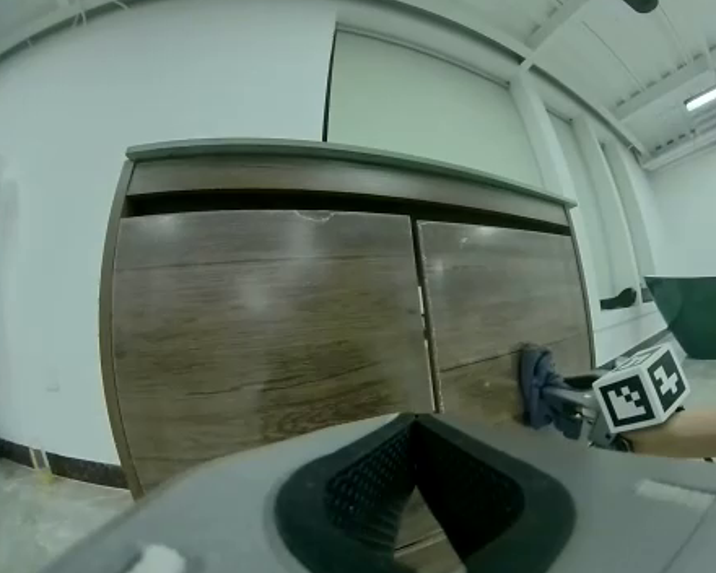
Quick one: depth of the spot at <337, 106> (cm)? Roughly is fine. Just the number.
111
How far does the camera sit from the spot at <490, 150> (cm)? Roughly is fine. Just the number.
130
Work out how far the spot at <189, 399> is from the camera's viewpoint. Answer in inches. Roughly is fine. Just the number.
9
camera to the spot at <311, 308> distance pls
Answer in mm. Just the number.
265
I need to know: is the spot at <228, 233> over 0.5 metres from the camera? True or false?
false
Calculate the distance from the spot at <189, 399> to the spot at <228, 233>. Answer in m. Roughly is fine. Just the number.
0.18
